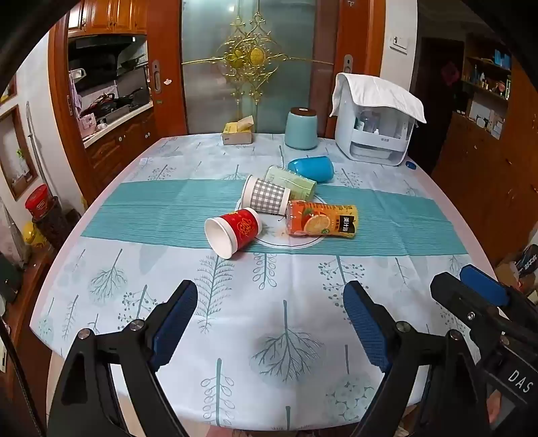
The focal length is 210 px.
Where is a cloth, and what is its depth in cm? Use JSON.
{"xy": [382, 94], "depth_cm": 45.7}
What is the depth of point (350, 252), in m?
0.360
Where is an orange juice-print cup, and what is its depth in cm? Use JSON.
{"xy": [321, 220], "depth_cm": 34.6}
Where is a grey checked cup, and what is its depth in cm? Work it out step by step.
Location: (266, 197)
Edge pixels: (261, 213), (269, 182)
Span in the image = √((269 − 261)² + (213 − 182)²) = 32 px
True span ≈ 6.2 cm
Depth = focal length × true span ÷ span in the image = 210 × 6.2 ÷ 32 = 40.7 cm
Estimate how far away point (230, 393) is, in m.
0.191
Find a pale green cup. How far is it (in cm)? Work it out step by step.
Location: (291, 183)
Edge pixels: (265, 174), (313, 195)
Span in the image = √((313 − 265)² + (195 − 174)²) = 52 px
True span ≈ 11.1 cm
Depth = focal length × true span ÷ span in the image = 210 × 11.1 ÷ 52 = 44.8 cm
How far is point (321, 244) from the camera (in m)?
0.373
